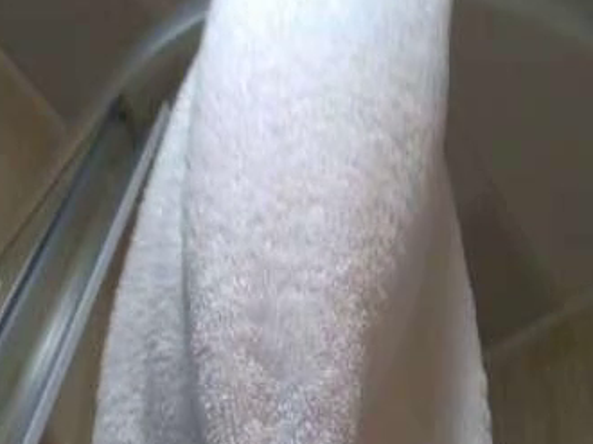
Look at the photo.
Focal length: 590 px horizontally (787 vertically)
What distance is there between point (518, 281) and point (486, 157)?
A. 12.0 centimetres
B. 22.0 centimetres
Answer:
B
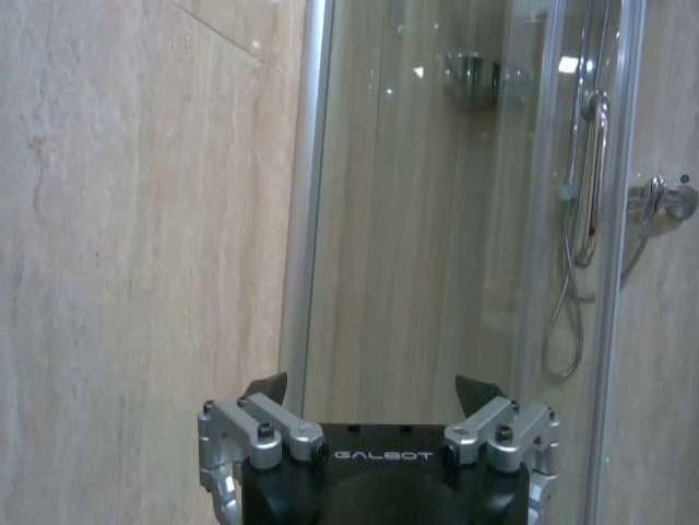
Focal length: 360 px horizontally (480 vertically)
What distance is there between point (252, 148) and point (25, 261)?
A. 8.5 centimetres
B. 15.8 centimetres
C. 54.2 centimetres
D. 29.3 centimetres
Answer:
D
